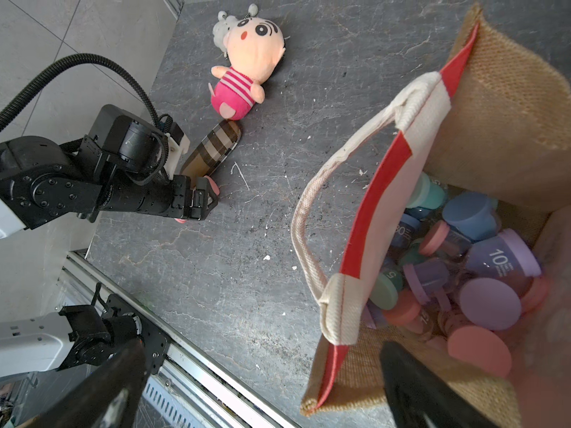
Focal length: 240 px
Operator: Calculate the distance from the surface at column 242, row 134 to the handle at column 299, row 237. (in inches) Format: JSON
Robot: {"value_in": 12.8}
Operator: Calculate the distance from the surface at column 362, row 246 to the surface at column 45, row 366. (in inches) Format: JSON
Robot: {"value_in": 18.8}
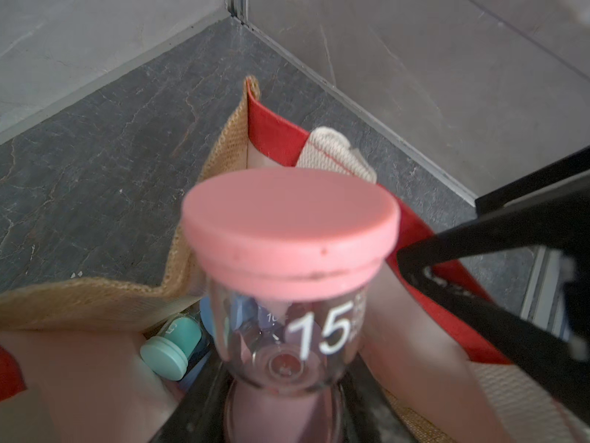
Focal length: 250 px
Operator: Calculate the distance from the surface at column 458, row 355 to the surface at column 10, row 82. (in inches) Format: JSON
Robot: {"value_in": 21.9}
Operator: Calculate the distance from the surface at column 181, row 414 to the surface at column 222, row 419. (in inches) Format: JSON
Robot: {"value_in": 0.6}
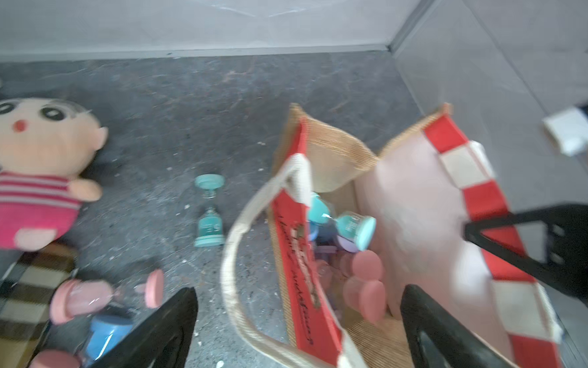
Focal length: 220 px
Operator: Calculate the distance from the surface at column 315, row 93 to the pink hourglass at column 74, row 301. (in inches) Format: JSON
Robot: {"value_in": 20.5}
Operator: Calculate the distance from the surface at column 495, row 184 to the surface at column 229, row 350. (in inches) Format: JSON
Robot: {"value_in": 14.8}
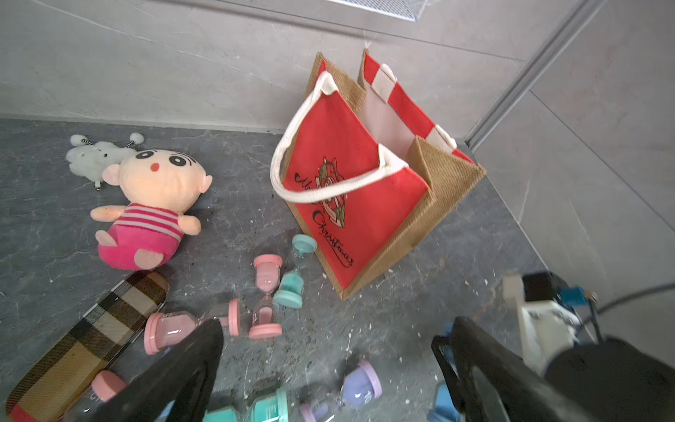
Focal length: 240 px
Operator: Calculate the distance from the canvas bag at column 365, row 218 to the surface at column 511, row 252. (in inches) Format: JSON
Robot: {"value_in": 17.6}
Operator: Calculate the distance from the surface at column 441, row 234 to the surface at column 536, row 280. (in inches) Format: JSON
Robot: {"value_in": 11.6}
